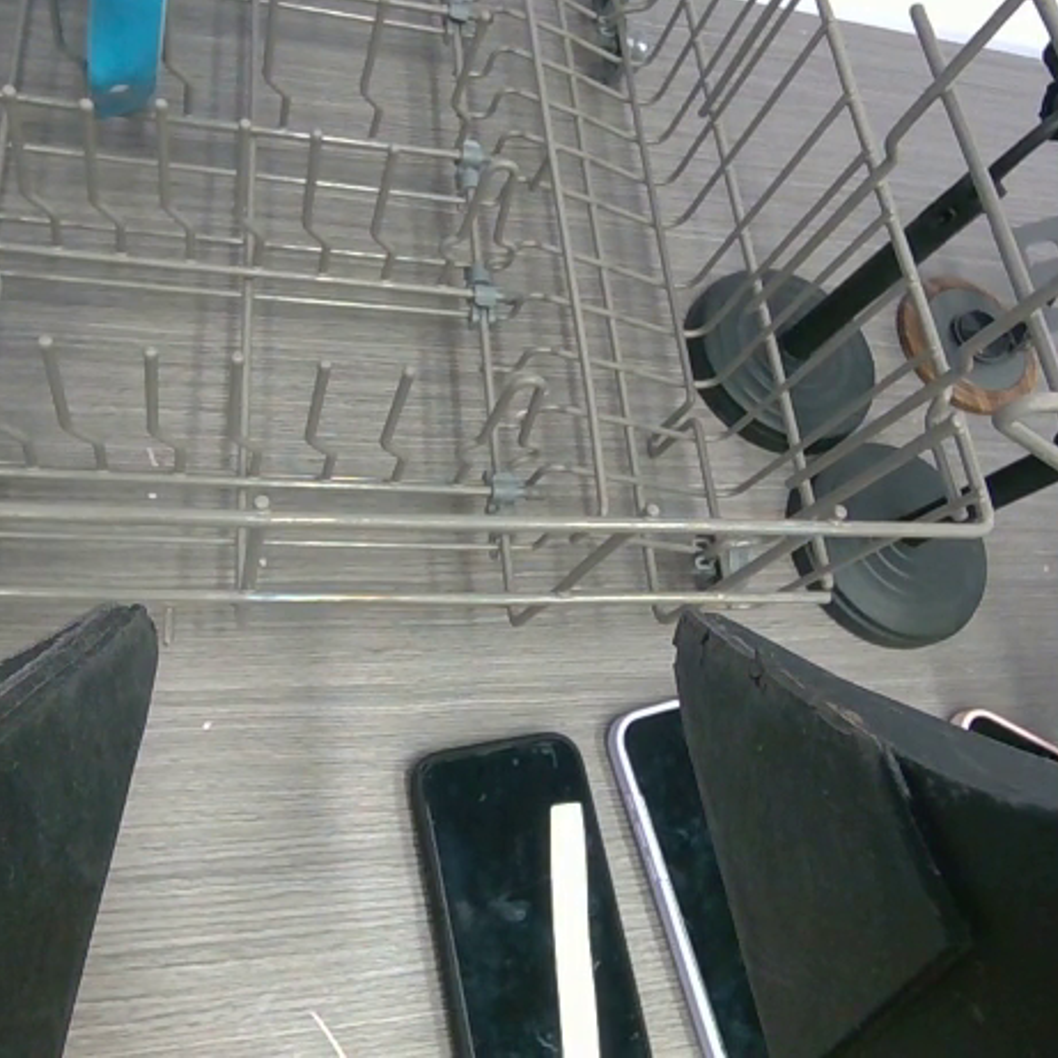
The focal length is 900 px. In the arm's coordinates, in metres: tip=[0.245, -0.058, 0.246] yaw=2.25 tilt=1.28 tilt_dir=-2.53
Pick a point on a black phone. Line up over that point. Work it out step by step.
Black phone: at (529, 887)
Spot straight below the gripper: (281, 777)
Offset right in the image ≈ 0.099 m
Offset up in the image ≈ -0.041 m
Image right, in the arm's axes = (cos(yaw), sin(yaw)) = (cos(2.25), sin(2.25)) = (-0.628, 0.778)
Image up, in the arm's axes = (-sin(yaw), cos(yaw)) = (-0.778, -0.628)
Move = offset right × image right + offset up × image up = 0.099 × (-0.628, 0.778) + (-0.041) × (-0.778, -0.628) = (-0.030, 0.103) m
Goal = tip + move = (0.245, -0.058) + (-0.030, 0.103) = (0.215, 0.045) m
Length of the move = √((-0.030)² + 0.103²) = 0.107 m
Already lined up (within 0.02 m)? 0.107 ≥ 0.02, so no
